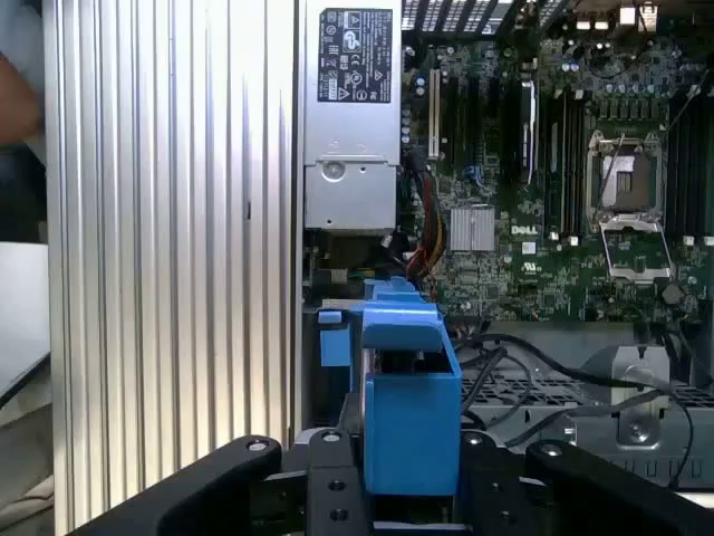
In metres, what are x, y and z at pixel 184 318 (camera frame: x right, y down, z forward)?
(-0.179, 0.047, 0.460)

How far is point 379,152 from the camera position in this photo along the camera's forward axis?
0.984 ft

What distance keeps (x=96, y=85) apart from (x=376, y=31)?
1.065 feet

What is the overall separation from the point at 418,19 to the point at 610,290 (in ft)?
1.066

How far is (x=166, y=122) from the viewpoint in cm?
45.6

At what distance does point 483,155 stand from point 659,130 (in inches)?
7.09

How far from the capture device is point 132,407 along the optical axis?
460 mm

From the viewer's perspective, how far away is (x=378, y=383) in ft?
0.333

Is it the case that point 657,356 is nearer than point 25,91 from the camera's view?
Yes

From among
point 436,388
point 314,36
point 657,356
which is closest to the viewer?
point 436,388

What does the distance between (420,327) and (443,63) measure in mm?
410

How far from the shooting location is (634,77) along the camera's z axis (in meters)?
0.437

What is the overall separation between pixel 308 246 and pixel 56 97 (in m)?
0.341

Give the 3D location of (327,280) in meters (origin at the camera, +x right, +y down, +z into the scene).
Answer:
(-0.022, 0.005, 0.334)

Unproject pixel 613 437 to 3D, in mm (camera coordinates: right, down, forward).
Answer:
(218, 139, 372)

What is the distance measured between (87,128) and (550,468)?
518 mm

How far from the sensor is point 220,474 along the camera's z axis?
0.303 feet

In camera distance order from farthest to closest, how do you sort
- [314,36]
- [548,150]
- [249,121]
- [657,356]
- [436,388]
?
[249,121] → [548,150] → [657,356] → [314,36] → [436,388]

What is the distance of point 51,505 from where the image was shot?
0.505 metres

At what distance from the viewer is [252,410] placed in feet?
1.521

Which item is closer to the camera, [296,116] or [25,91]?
[296,116]

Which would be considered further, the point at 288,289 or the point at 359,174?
the point at 288,289

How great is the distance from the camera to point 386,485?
3.98 inches
